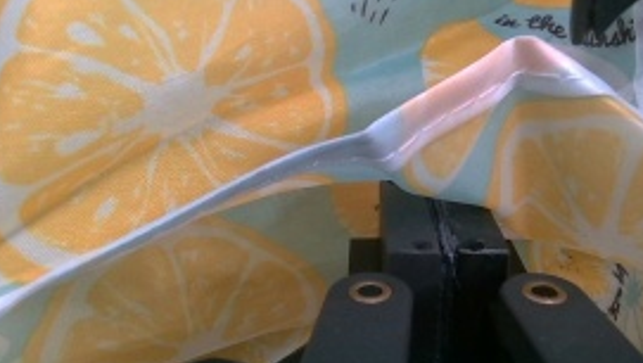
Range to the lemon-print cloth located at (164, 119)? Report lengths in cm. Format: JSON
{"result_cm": 10.3}
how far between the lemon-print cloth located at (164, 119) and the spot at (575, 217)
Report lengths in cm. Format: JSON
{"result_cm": 7.9}
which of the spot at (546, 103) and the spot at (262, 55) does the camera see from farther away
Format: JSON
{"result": "spot at (262, 55)"}
